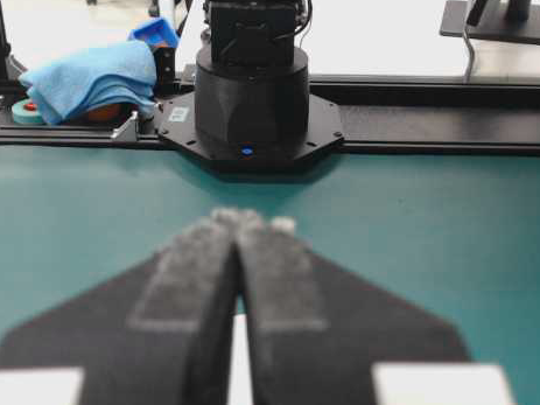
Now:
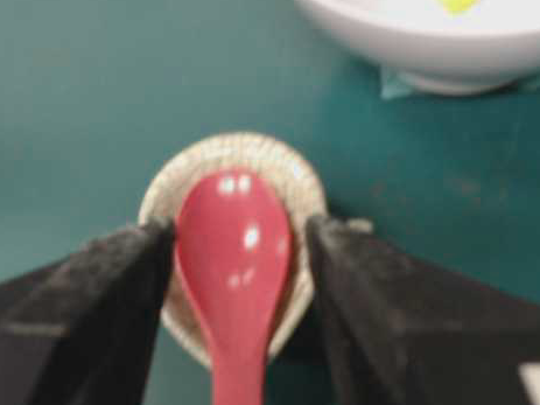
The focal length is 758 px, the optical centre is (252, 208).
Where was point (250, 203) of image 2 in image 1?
out of view
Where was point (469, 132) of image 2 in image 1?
out of view
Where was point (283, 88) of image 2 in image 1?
out of view
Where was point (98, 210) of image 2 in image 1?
out of view
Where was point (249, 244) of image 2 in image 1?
out of view
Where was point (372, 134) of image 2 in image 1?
out of view
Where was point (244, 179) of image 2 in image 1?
out of view
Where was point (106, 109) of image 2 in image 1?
out of view
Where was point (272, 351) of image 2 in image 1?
out of view
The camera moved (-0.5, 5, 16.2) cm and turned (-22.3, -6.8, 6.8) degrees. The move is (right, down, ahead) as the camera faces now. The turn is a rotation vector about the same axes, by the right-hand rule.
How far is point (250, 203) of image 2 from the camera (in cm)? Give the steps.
Match in image 1: out of view, so can't triangulate
Depth ≈ 25.0 cm
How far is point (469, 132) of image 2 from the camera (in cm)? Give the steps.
Match in image 1: out of view, so can't triangulate
Depth ≈ 28.7 cm
